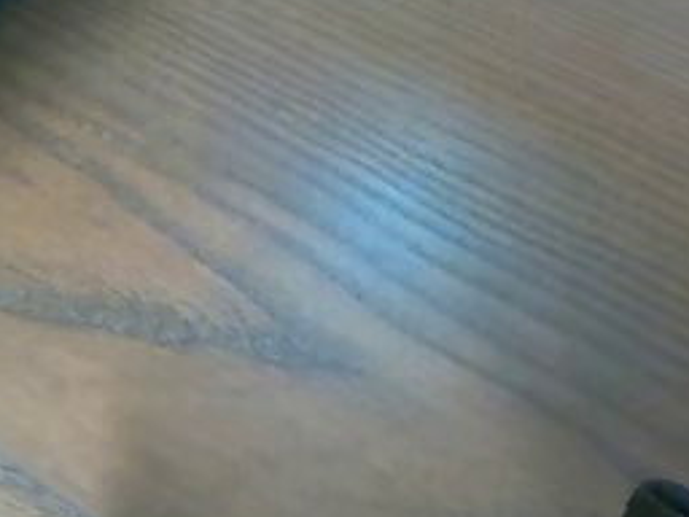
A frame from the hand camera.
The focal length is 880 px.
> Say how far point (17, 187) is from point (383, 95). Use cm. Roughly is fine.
10 cm or so.
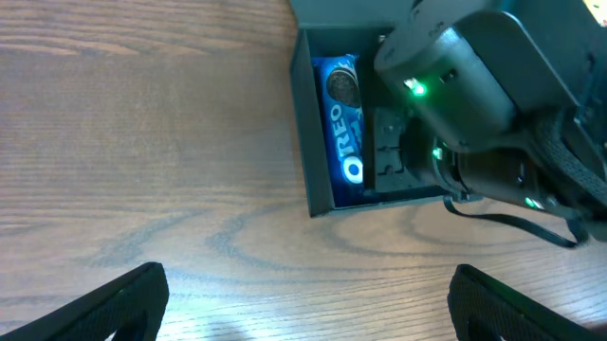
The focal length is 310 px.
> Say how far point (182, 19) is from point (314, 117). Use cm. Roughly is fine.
21 cm or so.
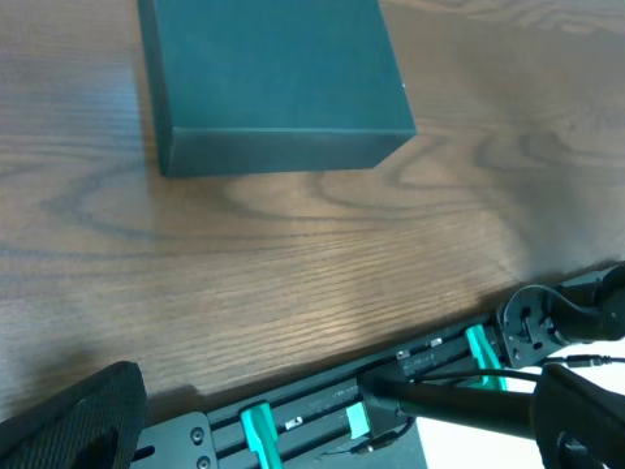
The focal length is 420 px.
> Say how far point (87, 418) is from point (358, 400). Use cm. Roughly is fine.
31 cm or so.
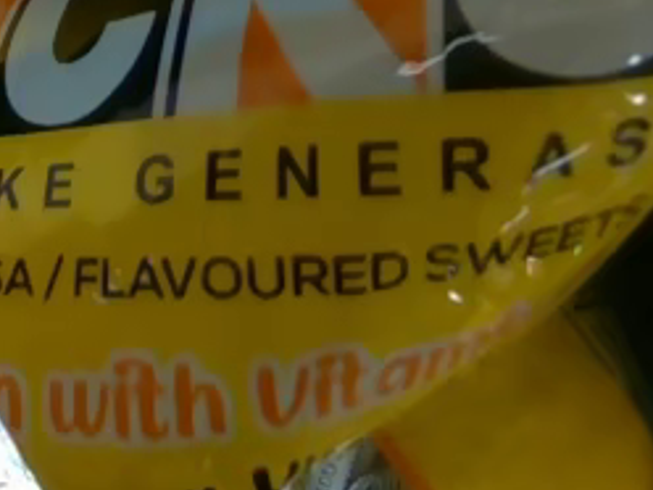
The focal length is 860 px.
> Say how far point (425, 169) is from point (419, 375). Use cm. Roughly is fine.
2 cm or so.
